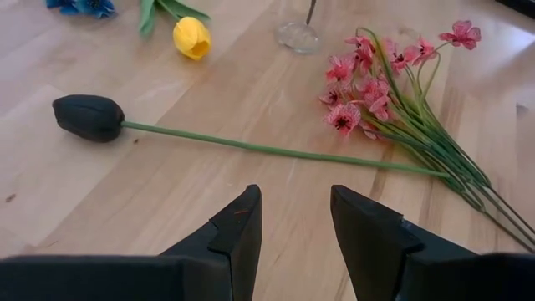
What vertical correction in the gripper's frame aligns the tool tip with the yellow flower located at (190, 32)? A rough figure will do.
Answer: 8 cm up.
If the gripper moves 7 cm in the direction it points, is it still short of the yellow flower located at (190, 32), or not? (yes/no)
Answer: Yes.
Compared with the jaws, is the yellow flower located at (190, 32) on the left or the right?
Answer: Left.
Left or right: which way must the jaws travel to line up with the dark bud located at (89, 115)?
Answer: Left.
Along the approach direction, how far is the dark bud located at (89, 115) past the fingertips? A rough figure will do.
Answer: 9 cm.
